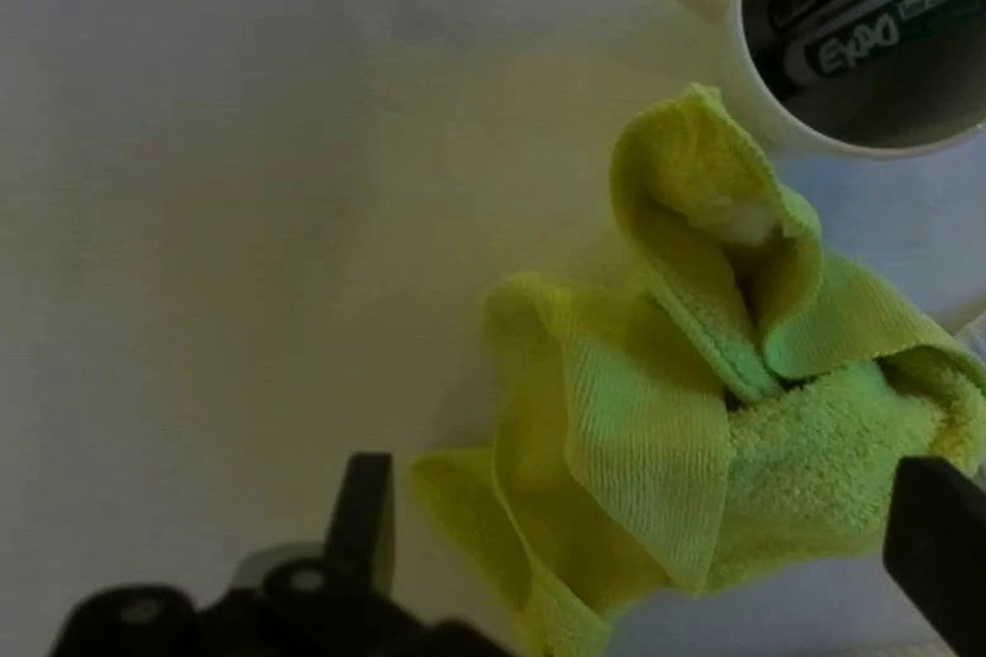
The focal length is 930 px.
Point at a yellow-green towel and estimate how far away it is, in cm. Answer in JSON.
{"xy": [706, 453], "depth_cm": 26.7}
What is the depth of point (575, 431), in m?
0.274
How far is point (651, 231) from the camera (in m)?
0.259
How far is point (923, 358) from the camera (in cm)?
29.2
